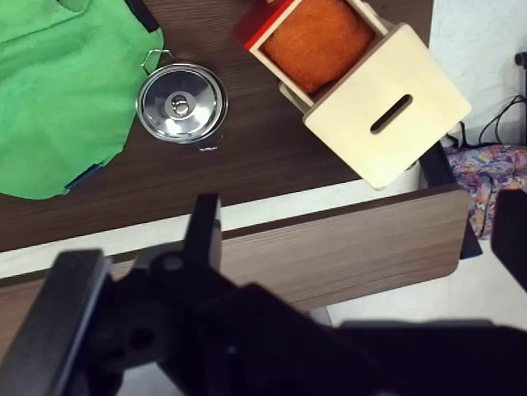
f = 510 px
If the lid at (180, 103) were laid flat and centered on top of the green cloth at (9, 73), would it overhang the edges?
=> No
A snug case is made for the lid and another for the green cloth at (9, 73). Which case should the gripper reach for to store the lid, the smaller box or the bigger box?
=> The smaller box
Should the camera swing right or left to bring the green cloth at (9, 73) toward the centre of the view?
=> Left
